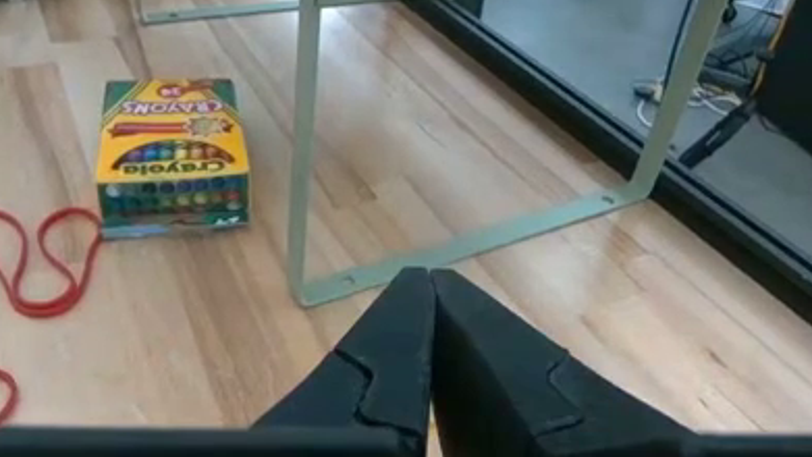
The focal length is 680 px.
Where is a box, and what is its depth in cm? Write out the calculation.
Location: (175, 167)
Endpoints: (97, 160), (247, 154)
Apparent size = √((247 − 97)² + (160 − 154)²) = 150 px
Real size ≈ 7.2 cm
Distance = focal length × real size ÷ apparent size = 680 × 7.2 ÷ 150 = 32.6 cm
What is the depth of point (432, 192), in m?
0.386
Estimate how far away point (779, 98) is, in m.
2.197
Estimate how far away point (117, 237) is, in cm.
32.6
